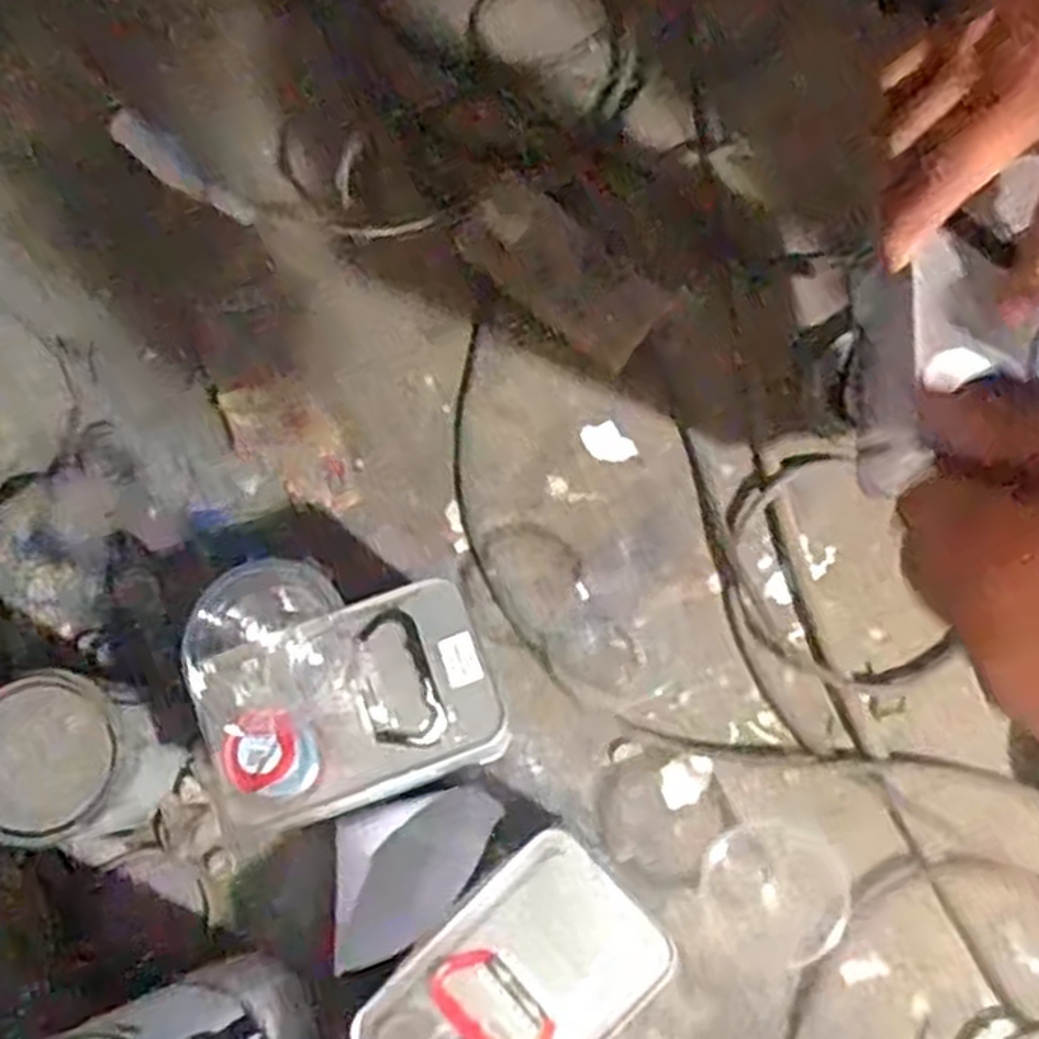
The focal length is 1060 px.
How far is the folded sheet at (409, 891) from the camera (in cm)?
73.6
